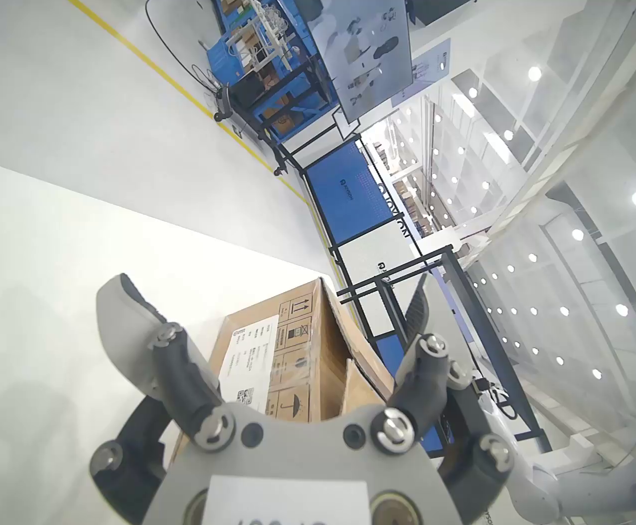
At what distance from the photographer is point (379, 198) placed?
3465 mm

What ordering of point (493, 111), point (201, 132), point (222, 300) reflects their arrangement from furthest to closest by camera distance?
point (493, 111)
point (201, 132)
point (222, 300)

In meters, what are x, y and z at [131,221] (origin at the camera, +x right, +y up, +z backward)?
(-0.223, 0.050, -0.270)

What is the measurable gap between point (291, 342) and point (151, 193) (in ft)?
4.053

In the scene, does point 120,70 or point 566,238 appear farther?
point 566,238

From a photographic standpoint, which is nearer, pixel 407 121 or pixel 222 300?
pixel 222 300

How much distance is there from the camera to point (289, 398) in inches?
7.94

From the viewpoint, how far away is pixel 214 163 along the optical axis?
1723mm

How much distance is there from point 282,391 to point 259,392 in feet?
0.089

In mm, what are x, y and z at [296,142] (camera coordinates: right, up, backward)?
(-302, 1713, -3397)

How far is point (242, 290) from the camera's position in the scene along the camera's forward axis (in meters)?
0.409

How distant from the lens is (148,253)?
0.276 m

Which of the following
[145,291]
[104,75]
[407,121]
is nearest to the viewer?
[145,291]

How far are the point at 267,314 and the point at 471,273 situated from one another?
651.9cm

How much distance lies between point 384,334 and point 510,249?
13.813 feet

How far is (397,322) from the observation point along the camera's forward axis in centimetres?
109.3

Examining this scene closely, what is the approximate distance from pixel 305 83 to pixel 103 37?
176.5cm

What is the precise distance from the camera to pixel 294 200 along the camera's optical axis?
120.84 inches

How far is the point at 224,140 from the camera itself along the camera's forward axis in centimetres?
203.4

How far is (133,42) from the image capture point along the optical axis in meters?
1.402

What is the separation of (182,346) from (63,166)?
1194mm

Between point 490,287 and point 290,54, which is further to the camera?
point 490,287

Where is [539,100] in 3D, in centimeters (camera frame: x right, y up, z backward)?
(346.3, 252.4, -361.2)
